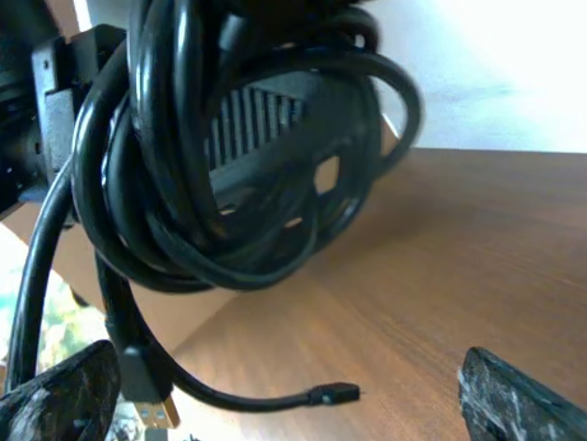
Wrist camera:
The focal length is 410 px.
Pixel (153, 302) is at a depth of 957mm.
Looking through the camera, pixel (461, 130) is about 852mm away.
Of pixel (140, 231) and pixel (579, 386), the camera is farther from pixel (579, 386).
